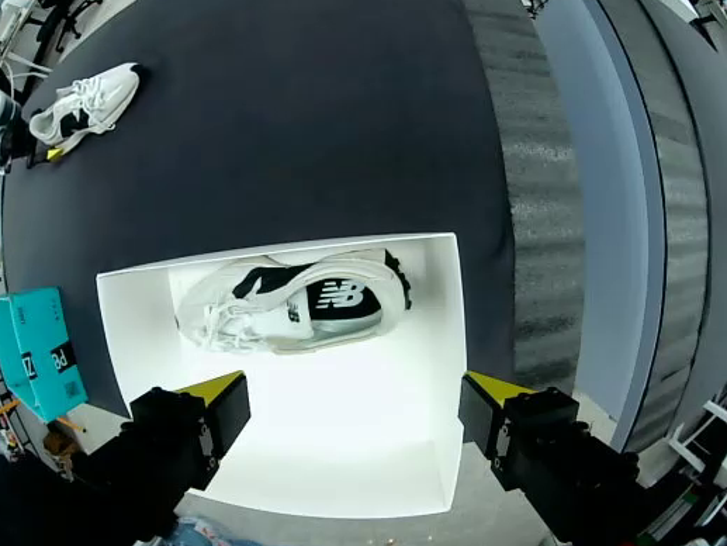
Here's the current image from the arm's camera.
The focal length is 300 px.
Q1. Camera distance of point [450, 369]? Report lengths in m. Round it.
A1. Estimated at 0.26 m.

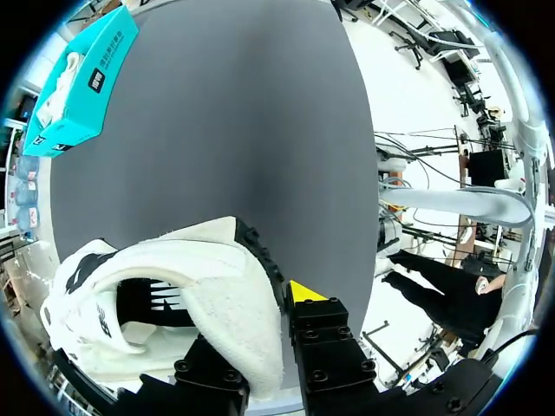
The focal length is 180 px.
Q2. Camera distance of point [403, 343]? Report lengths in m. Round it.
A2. Estimated at 1.77 m.

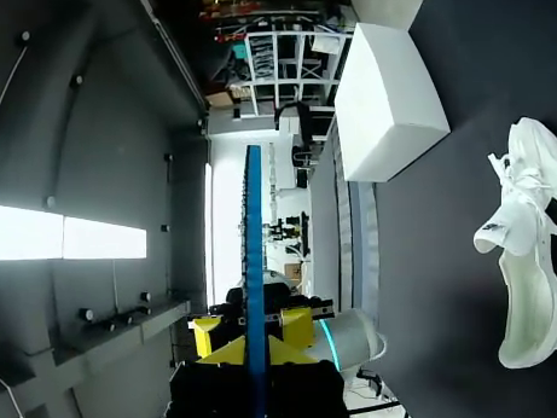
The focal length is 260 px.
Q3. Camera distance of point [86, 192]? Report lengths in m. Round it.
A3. Estimated at 2.46 m.

